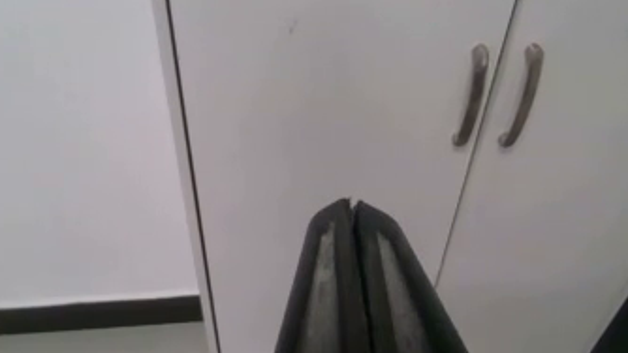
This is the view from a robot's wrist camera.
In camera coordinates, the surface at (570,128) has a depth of 55.5 centimetres.
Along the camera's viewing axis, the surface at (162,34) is 43.0 centimetres out.
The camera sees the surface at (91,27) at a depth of 73.6 centimetres.
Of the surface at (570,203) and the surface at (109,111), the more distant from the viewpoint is the surface at (109,111).
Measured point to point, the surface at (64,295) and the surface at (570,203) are 81.9 centimetres apart.
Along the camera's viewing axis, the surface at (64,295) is 103.9 centimetres out.
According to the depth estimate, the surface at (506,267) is 68.0 centimetres from the camera.
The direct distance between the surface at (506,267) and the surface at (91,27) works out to 54.6 centimetres.
